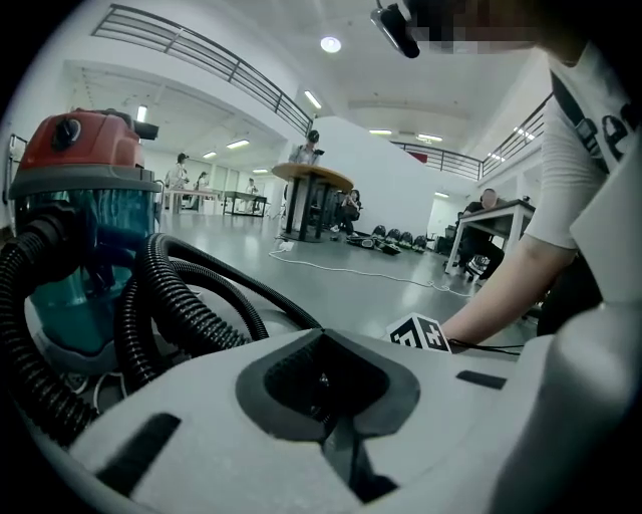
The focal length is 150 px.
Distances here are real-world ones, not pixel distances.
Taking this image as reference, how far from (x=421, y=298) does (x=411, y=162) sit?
4.160 m

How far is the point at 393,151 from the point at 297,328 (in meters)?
4.736

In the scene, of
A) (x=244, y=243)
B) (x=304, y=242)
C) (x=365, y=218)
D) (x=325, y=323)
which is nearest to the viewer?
(x=325, y=323)

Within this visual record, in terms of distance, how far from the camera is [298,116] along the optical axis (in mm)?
3923

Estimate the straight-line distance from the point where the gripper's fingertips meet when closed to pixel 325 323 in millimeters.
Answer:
368

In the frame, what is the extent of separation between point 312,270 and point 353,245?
1.387 metres

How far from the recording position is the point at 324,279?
0.769 meters

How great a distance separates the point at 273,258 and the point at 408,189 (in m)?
4.029

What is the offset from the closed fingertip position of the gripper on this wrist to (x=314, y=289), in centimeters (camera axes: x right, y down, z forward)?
(-3.6, 9.4, 53.5)

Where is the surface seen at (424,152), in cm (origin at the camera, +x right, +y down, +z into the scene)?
(382.4, -382.5, 429.6)

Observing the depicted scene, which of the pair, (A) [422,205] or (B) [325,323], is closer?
(B) [325,323]

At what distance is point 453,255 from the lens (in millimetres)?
1604

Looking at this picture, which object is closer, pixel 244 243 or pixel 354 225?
pixel 244 243

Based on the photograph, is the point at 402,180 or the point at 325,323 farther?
the point at 402,180

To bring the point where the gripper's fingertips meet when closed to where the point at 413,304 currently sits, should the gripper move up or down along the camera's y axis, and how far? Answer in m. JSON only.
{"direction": "down", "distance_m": 0.186}

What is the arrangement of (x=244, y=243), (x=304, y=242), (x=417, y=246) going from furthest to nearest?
1. (x=417, y=246)
2. (x=304, y=242)
3. (x=244, y=243)

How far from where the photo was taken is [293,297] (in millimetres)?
549

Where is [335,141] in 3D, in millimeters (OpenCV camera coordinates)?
(442, -3497, 3969)

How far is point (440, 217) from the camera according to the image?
516.6 cm

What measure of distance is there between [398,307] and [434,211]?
6654 mm

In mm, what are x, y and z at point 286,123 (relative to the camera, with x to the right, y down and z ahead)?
(-992, -3780, 3483)

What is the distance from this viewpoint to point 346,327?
1.440 feet

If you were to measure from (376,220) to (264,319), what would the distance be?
13.254ft

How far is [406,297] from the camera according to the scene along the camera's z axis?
722 mm

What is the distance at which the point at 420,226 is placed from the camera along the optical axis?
3491mm

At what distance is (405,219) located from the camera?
361.6cm

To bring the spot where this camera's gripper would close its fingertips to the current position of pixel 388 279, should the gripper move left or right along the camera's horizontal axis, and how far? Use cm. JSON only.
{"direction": "right", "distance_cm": 44.3}
